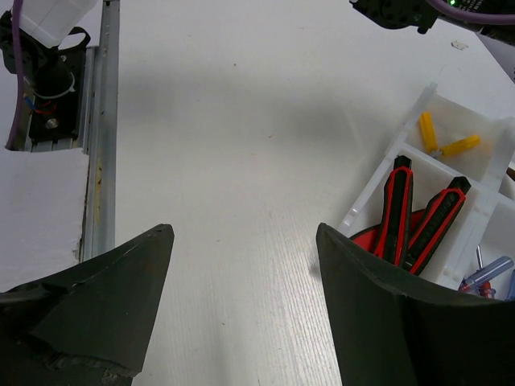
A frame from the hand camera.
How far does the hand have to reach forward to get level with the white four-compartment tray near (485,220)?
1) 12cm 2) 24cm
1
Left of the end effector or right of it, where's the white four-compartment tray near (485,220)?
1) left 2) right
2
